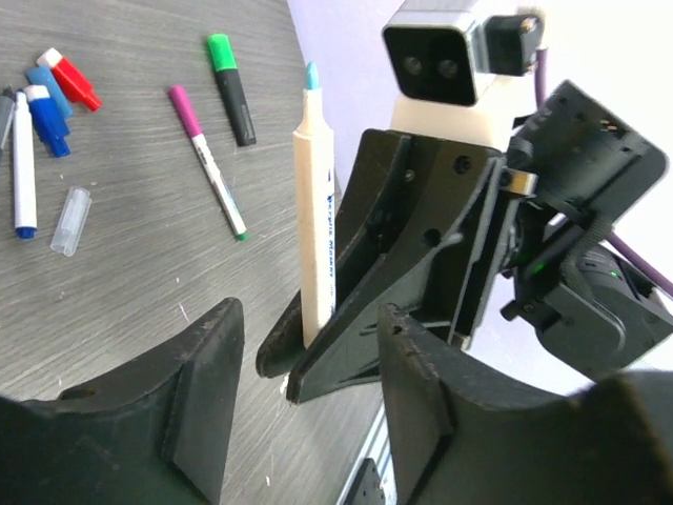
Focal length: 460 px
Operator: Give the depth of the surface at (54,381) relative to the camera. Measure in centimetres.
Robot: 23.8 cm
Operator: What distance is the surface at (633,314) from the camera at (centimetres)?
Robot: 25.7 cm
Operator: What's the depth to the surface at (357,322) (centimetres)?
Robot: 17.4 cm
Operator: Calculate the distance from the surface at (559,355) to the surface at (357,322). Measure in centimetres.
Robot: 16.1 cm
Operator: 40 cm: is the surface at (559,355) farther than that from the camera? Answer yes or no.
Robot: no
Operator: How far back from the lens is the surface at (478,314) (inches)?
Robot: 8.5 in
